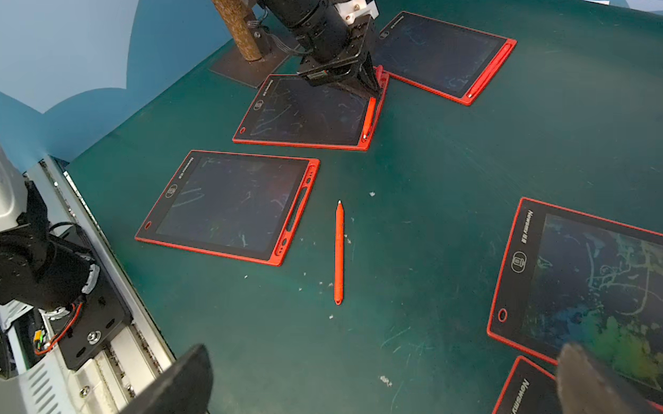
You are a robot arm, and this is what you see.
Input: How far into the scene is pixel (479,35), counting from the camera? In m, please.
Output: 0.529 m
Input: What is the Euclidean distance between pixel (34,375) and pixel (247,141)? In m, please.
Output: 0.345 m
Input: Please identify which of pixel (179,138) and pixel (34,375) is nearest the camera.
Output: pixel (34,375)
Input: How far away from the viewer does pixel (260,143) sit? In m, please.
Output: 0.549 m
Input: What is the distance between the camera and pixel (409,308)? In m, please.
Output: 0.362 m
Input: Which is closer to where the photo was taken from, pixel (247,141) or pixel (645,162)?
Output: pixel (645,162)
